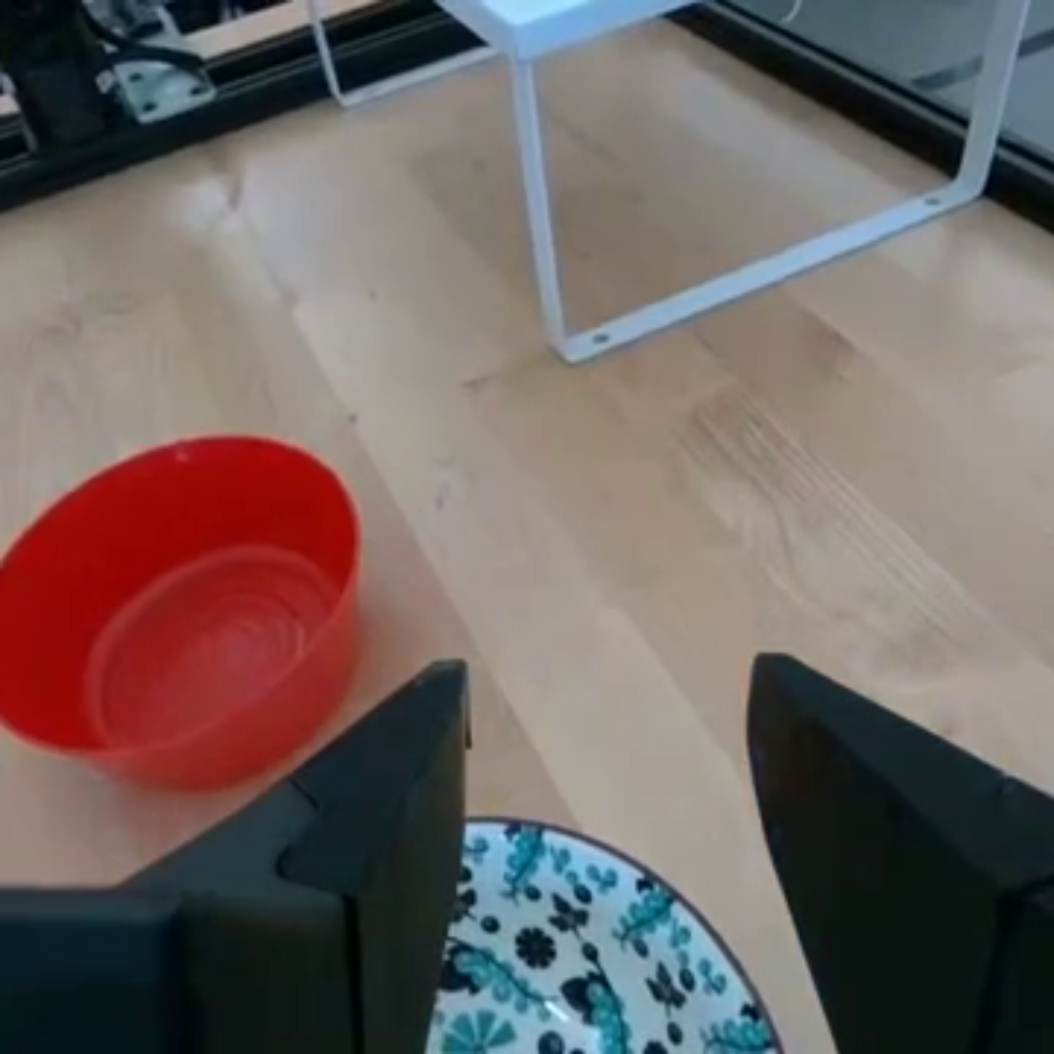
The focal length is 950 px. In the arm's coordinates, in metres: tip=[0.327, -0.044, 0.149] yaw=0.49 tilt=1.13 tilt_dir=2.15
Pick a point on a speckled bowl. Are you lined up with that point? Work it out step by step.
Speckled bowl: pixel (592, 970)
Going straight down, the gripper lands at: (663, 1000)
Gap right in the picture ≈ -0.015 m
Gap up in the picture ≈ 0.010 m
Picture right, in the arm's axes = (cos(yaw), sin(yaw)) = (cos(0.49), sin(0.49)) = (0.882, 0.471)
Picture up, in the arm's axes = (-sin(yaw), cos(yaw)) = (-0.471, 0.882)
Move = gap right × picture right + gap up × picture up = -0.015 × (0.882, 0.471) + 0.010 × (-0.471, 0.882) = (-0.018, 0.002) m
New position = tip + move = (0.327, -0.044) + (-0.018, 0.002) = (0.309, -0.042) m
Length of the move = √((-0.018)² + 0.002²) = 0.018 m
Lined up (within 0.02 m)? 0.018 < 0.02, so yes
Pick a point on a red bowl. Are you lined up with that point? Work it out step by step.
Red bowl: pixel (168, 625)
Going straight down, the gripper lands at: (663, 1000)
Gap right in the picture ≈ -0.156 m
Gap up in the picture ≈ 0.137 m
Picture right, in the arm's axes = (cos(yaw), sin(yaw)) = (cos(0.49), sin(0.49)) = (0.882, 0.471)
Picture up, in the arm's axes = (-sin(yaw), cos(yaw)) = (-0.471, 0.882)
Move = gap right × picture right + gap up × picture up = -0.156 × (0.882, 0.471) + 0.137 × (-0.471, 0.882) = (-0.202, 0.047) m
New position = tip + move = (0.327, -0.044) + (-0.202, 0.047) = (0.125, 0.003) m
Length of the move = √((-0.202)² + 0.047²) = 0.207 m
Lined up (within 0.02 m)? 0.207 ≥ 0.02, so no
